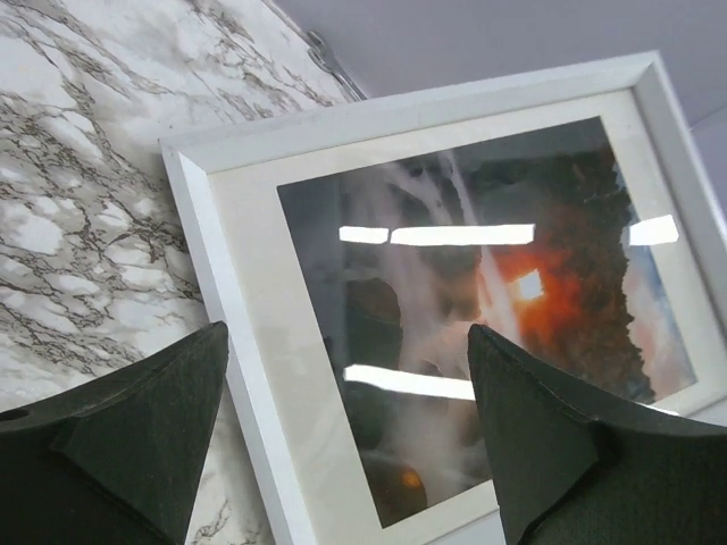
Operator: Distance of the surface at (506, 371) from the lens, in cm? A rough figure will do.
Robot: 11 centimeters
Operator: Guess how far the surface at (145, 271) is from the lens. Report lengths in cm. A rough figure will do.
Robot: 28 centimeters
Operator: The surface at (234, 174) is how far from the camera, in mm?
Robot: 307 millimeters
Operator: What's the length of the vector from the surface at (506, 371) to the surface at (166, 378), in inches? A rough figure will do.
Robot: 3 inches
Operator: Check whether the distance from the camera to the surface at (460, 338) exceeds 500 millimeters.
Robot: No
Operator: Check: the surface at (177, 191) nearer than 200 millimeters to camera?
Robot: No
